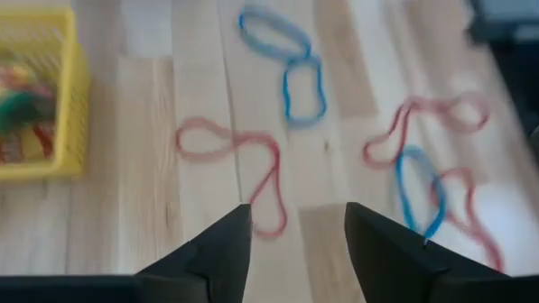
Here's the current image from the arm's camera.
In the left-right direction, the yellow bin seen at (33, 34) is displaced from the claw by 176 millimeters to the left.
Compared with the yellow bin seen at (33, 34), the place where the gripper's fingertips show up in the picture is lower.
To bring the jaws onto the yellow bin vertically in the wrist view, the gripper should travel 72 millimeters up.
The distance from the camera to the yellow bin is 198 millimeters.
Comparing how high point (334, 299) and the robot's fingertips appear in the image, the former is lower.
